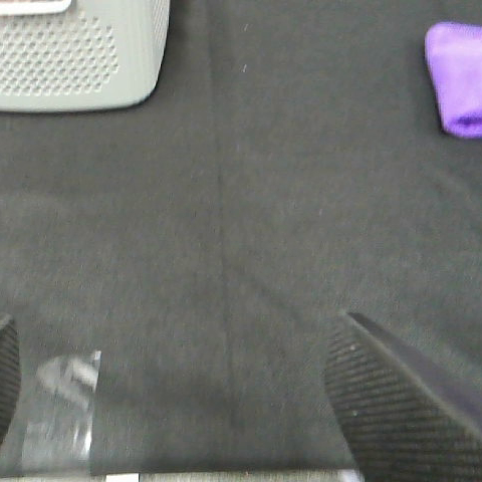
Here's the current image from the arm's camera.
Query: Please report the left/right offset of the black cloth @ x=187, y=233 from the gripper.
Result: 15 mm right
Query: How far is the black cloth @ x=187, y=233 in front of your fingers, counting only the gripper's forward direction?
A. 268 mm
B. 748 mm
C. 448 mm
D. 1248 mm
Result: A. 268 mm
